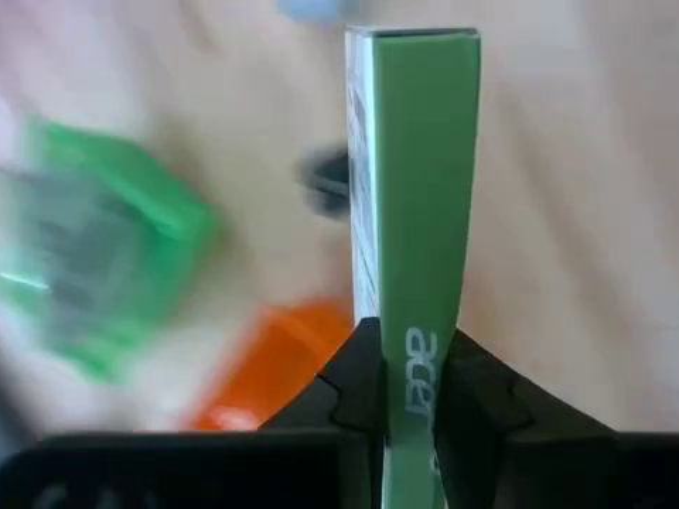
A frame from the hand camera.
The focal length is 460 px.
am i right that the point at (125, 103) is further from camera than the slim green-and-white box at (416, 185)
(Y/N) Y.
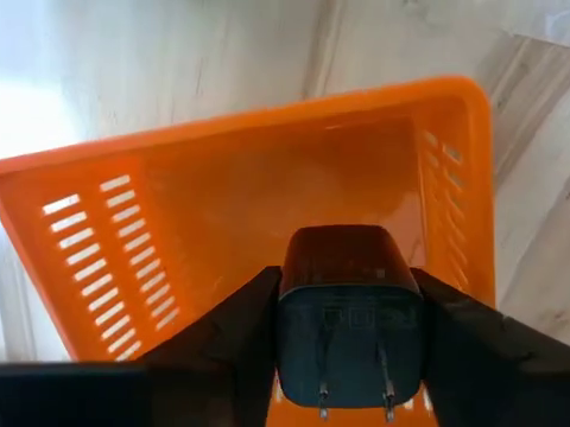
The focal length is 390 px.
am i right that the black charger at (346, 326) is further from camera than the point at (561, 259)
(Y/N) N.
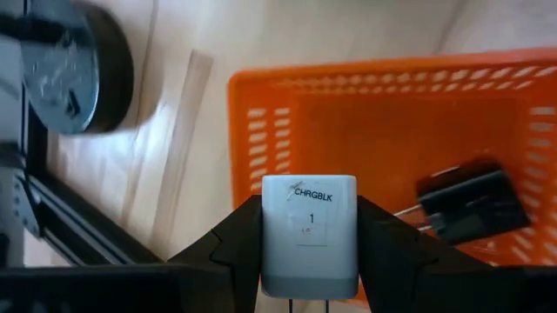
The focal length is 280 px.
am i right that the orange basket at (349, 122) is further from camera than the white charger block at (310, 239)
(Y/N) Y.
